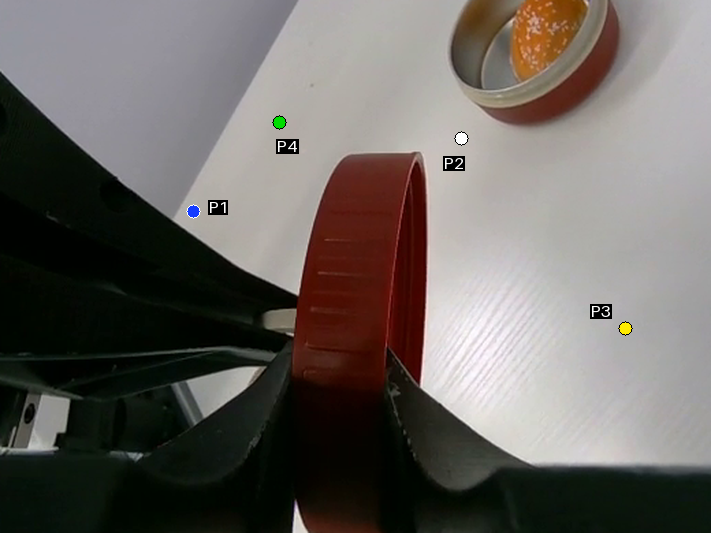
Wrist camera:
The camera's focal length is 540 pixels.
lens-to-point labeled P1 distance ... 734 mm
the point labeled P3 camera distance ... 332 mm
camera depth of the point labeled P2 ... 458 mm
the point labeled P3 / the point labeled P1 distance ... 572 mm
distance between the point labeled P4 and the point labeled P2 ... 273 mm
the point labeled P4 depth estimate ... 650 mm
